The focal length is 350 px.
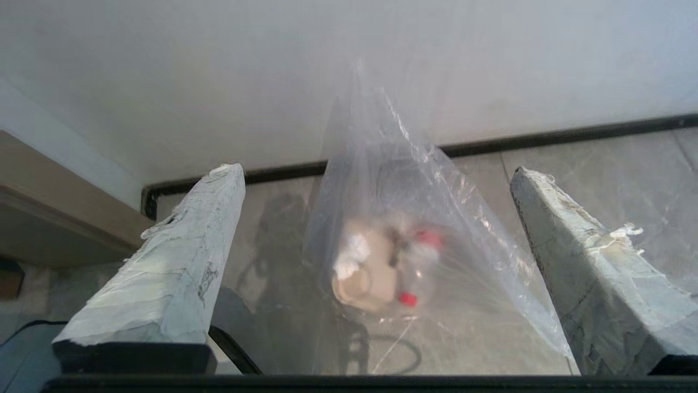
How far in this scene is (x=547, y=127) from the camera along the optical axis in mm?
767

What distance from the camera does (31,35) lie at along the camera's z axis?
16.65 inches

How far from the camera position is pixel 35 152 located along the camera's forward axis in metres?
0.511

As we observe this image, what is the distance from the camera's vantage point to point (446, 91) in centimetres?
61.4

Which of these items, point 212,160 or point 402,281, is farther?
point 212,160

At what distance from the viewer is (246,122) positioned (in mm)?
630

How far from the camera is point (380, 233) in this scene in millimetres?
634

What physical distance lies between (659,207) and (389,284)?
2.012 ft

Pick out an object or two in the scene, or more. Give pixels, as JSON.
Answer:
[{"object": "trash bag", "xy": [414, 235]}, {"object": "thin dark cable", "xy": [234, 350]}]

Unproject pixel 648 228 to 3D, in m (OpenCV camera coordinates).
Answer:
(0.621, 0.065, 0.728)

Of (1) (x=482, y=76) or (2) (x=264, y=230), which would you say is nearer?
(1) (x=482, y=76)

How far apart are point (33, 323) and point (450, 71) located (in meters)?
0.703

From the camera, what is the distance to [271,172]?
2.639ft

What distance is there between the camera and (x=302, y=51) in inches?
19.48

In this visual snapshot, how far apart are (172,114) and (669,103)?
0.989 metres

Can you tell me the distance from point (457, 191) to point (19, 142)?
0.609 meters

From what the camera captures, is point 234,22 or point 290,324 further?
point 290,324

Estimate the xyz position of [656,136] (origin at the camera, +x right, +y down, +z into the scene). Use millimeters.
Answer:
(712, -142, 812)
